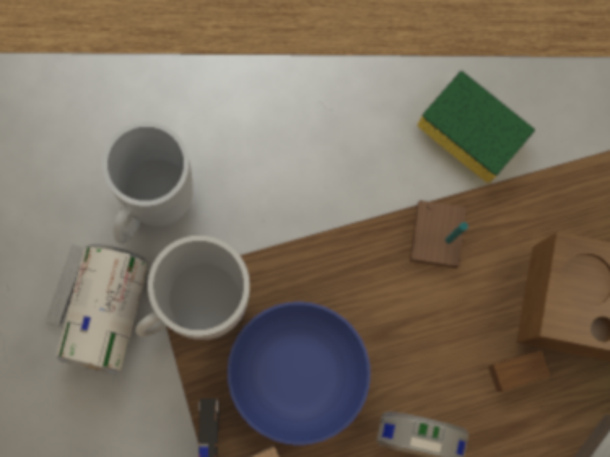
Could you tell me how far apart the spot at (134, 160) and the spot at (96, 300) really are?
16.0 cm
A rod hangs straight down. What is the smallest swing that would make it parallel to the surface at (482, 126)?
90 degrees
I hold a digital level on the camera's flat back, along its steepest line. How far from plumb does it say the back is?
77 degrees
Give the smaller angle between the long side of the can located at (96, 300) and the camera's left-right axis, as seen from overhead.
77 degrees
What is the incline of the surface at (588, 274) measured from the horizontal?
0 degrees
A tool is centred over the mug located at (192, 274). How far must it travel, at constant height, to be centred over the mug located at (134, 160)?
12.8 cm
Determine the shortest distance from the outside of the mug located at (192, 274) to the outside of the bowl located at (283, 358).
0.8 cm
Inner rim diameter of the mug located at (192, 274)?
8.5 cm
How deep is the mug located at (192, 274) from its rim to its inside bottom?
9.4 cm
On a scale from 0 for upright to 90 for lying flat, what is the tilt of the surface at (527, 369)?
90 degrees
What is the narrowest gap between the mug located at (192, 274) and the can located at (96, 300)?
1.2 cm
